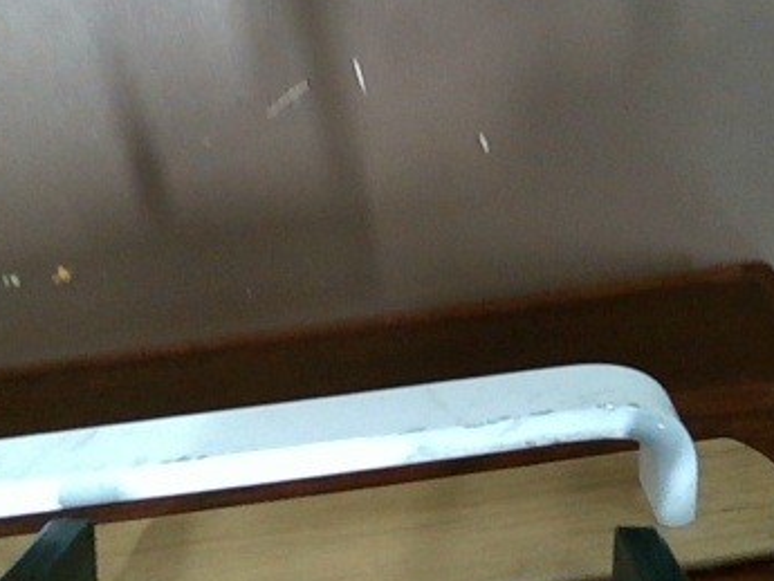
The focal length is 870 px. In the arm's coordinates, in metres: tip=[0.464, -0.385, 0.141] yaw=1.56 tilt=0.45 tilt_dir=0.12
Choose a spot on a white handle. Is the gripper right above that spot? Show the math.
White handle: at (483, 416)
Spot straight below the gripper: (352, 474)
Offset right in the image ≈ 0.028 m
Offset up in the image ≈ 0.008 m
Image right, in the arm's axes = (cos(yaw), sin(yaw)) = (cos(1.56), sin(1.56)) = (0.011, 1.000)
Image up, in the arm's axes = (-sin(yaw), cos(yaw)) = (-1.000, 0.011)
Move = offset right · image right + offset up · image up = 0.028 · (0.011, 1.000) + 0.008 · (-1.000, 0.011) = (-0.008, 0.028) m
Goal = tip + move = (0.464, -0.385) + (-0.008, 0.028) = (0.456, -0.357) m
Distance to move = √((-0.008)² + 0.028²) = 0.029 m
Lined up (within 0.02 m)? 0.029 ≥ 0.02, so no
